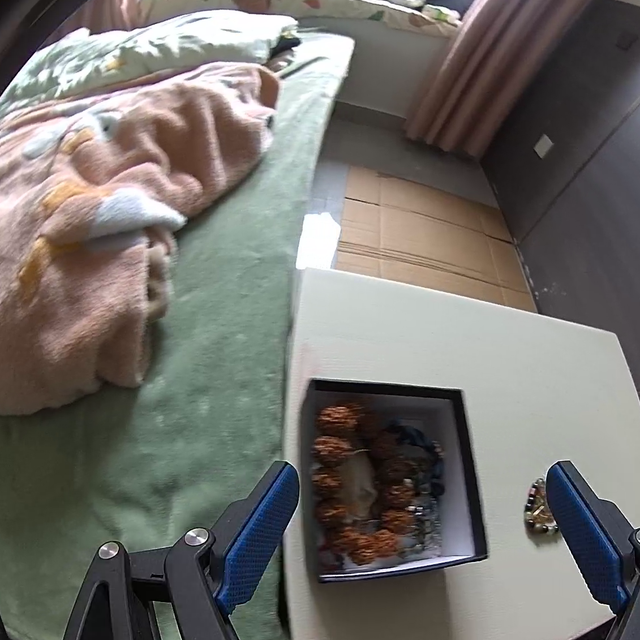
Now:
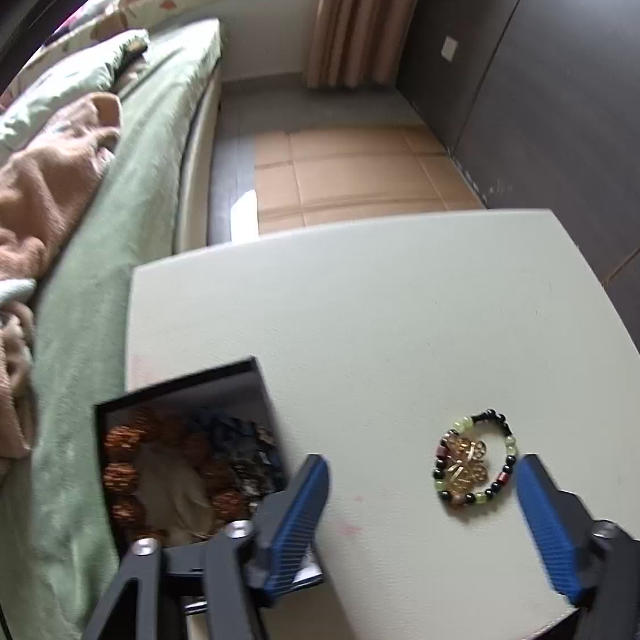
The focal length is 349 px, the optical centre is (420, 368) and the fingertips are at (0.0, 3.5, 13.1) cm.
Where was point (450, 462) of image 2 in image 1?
[537, 500]
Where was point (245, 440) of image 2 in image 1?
[415, 448]
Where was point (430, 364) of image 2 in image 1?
[532, 429]
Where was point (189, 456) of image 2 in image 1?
[381, 449]
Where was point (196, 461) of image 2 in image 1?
[385, 454]
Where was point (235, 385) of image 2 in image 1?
[424, 405]
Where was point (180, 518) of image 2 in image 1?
[357, 498]
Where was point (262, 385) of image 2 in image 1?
[463, 414]
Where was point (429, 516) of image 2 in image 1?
[518, 536]
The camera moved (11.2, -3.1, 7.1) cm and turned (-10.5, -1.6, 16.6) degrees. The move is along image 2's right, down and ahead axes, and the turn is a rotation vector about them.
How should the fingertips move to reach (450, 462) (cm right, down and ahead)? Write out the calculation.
Same point in image 1: (537, 500)
Lens distortion: too large to triangulate
Depth by eye ≈ 21.8 cm
Right of the camera ≈ 2.0 cm
Down from the camera ≈ 6.0 cm
From the fingertips = (right, down, depth) - fingertips = (2.0, 6.0, 21.8) - (0.0, 3.5, 13.1) = (2.0, 2.5, 8.7) cm
Between the fingers? no
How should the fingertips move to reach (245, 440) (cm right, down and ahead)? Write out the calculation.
Same point in image 1: (415, 448)
Lens distortion: too large to triangulate
Depth by eye ≈ 17.2 cm
Right of the camera ≈ -9.6 cm
Down from the camera ≈ 3.9 cm
From the fingertips = (right, down, depth) - fingertips = (-9.6, 3.9, 17.2) - (0.0, 3.5, 13.1) = (-9.6, 0.4, 4.1) cm
Between the fingers? no
